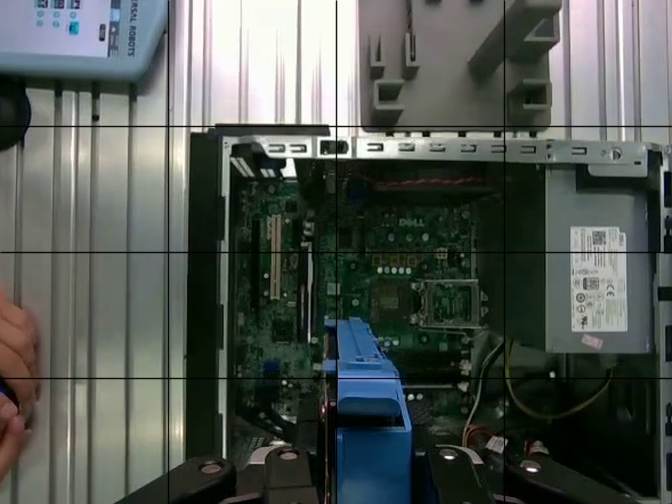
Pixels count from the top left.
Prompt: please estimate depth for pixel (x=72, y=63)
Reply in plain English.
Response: That's 44.8 centimetres.

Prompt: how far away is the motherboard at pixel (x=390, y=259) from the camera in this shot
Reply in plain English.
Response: I'd estimate 46.9 centimetres.

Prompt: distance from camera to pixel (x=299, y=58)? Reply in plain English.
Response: It's roughly 49.4 centimetres from the lens.

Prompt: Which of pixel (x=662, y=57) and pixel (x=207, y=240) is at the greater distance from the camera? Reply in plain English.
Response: Pixel (x=662, y=57), it's more distant.

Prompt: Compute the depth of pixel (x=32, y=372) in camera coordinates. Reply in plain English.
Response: About 46.0 centimetres.

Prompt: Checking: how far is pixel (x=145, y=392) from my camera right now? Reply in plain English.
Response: That's 47.7 centimetres.

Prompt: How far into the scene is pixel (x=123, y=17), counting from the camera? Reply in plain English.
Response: Roughly 44.9 centimetres.

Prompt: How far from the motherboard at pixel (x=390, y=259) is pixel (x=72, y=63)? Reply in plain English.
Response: Close to 37.9 centimetres.

